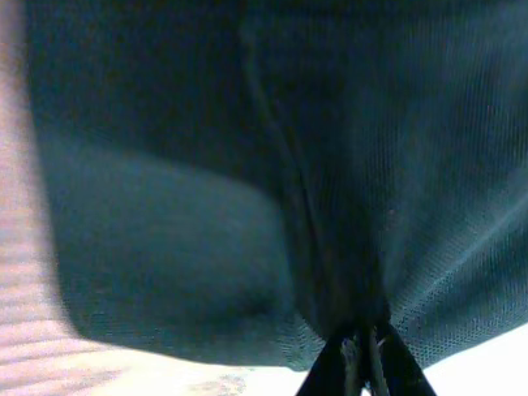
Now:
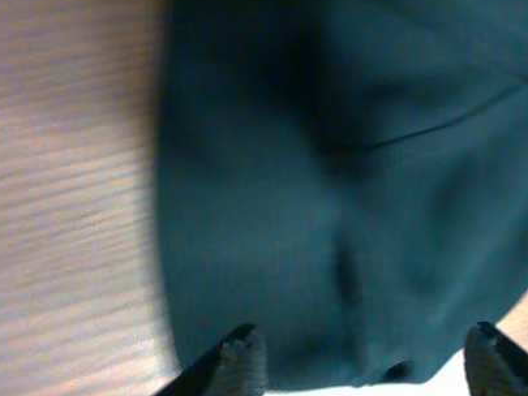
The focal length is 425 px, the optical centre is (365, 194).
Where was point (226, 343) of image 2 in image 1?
on the gripper
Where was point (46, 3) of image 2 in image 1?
out of view
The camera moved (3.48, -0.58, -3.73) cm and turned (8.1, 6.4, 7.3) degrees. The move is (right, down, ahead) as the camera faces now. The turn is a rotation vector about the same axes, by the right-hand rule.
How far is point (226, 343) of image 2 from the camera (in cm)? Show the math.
Match in image 1: it moves with the camera, so can't triangulate
Depth by eye ≈ 8.0 cm
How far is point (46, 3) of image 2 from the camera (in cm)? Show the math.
Match in image 1: out of view, so can't triangulate
Depth by eye ≈ 12.4 cm
